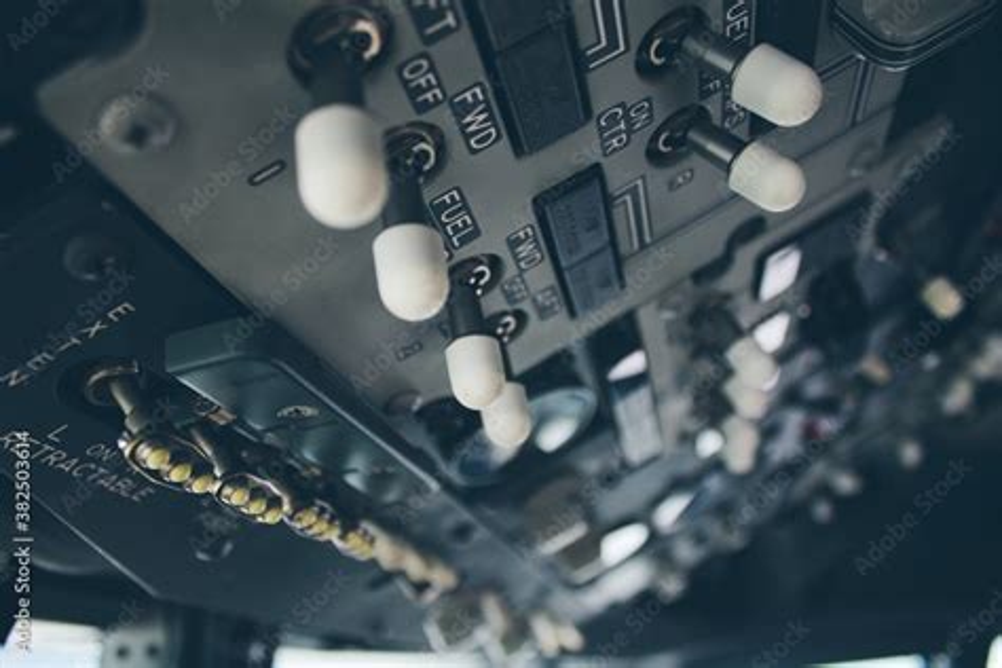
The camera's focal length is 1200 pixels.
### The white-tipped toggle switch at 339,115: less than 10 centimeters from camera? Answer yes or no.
No.

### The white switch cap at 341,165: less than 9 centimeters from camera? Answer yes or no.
No.

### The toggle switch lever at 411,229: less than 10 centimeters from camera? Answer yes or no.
No.

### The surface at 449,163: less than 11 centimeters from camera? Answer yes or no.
No.

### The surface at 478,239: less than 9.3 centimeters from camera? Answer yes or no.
No.

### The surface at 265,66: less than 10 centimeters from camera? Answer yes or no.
No.

